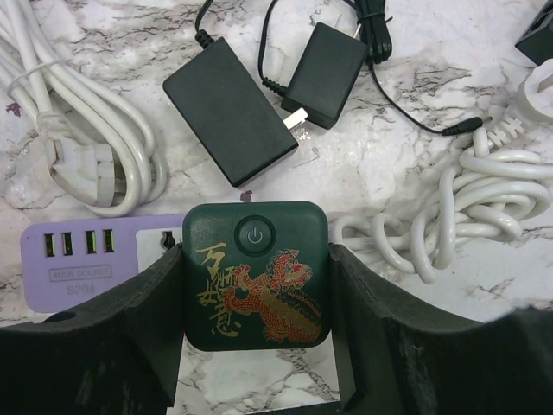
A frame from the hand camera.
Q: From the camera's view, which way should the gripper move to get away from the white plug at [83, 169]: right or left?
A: right
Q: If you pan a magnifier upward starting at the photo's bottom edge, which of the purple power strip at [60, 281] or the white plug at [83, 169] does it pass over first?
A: the purple power strip
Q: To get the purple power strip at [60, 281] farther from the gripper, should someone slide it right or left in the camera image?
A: left
